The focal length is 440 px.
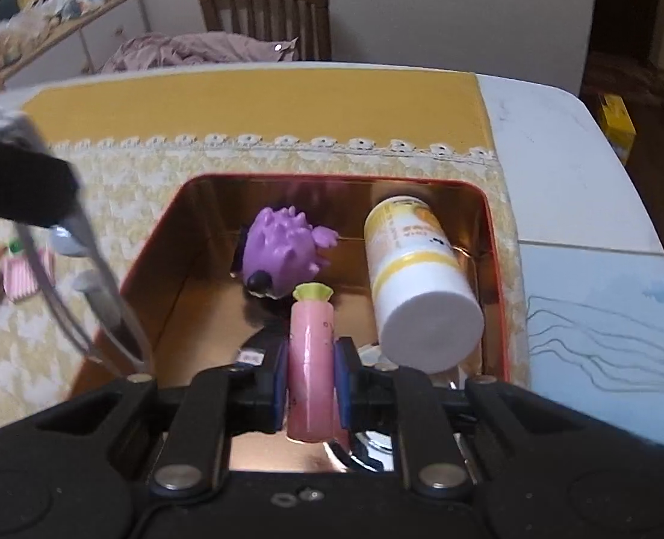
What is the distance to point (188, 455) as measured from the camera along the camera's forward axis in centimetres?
6.2

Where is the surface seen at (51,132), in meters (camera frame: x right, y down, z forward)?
(-0.359, -0.172, 0.474)

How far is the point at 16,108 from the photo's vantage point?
0.57m

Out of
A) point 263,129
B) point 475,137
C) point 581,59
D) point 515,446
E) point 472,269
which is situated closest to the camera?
point 515,446

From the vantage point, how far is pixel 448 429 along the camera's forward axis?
7.3 cm

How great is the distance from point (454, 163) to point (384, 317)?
224 millimetres

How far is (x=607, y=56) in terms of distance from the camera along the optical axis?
221.0cm

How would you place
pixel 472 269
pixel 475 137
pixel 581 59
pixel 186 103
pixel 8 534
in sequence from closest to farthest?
pixel 8 534 < pixel 472 269 < pixel 475 137 < pixel 186 103 < pixel 581 59

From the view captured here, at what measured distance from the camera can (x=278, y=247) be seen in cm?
23.7

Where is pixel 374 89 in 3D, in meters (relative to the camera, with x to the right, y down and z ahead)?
(0.047, -0.193, 0.453)

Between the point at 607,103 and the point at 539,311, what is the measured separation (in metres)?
1.42

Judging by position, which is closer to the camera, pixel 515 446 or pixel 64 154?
pixel 515 446

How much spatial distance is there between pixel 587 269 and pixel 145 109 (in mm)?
486

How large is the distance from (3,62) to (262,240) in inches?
34.95

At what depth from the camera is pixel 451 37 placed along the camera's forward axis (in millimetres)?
1051

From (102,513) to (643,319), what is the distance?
1.013 ft

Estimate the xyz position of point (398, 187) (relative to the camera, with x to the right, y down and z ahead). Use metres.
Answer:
(0.039, -0.047, 0.256)

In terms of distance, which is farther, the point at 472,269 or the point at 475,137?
the point at 475,137

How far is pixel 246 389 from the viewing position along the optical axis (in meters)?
0.10

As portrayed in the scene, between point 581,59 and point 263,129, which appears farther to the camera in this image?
point 581,59

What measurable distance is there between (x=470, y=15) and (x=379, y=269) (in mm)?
1080

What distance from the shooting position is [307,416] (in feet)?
0.41

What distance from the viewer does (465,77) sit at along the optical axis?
467 mm
